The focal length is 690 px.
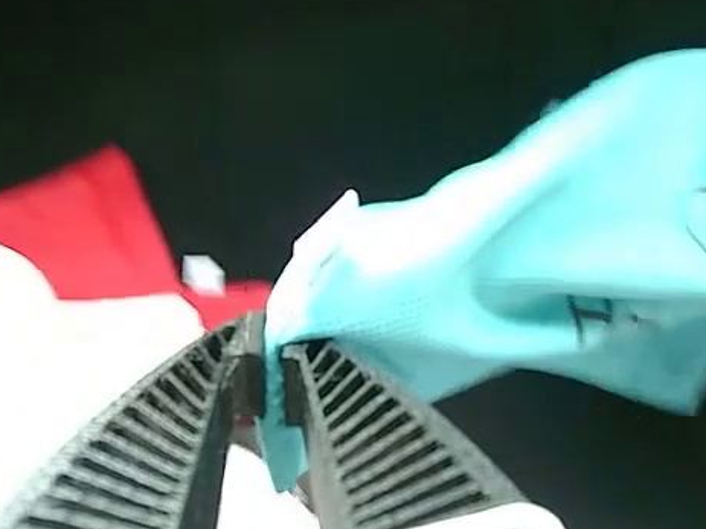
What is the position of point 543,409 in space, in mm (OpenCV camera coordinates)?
(85, 65, 312)

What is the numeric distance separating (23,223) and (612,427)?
31.6 cm

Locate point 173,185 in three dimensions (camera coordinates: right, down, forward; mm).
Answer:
(-100, -44, 380)

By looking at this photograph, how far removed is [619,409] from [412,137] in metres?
0.164

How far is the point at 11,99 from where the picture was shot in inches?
16.10

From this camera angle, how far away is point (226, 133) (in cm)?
37.9

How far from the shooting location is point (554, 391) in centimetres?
31.2

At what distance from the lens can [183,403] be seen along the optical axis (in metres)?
0.109

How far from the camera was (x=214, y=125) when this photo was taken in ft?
1.252

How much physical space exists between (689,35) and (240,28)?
0.235 metres

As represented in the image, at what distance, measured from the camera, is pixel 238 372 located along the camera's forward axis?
123 mm

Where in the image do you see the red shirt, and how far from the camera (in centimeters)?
(55, 247), 36.7 centimeters

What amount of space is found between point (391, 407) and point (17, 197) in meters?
0.350

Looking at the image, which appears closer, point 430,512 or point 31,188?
point 430,512

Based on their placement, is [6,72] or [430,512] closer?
[430,512]

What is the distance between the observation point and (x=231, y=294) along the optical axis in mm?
355

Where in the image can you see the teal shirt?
[572,230]

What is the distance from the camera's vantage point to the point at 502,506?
83 millimetres
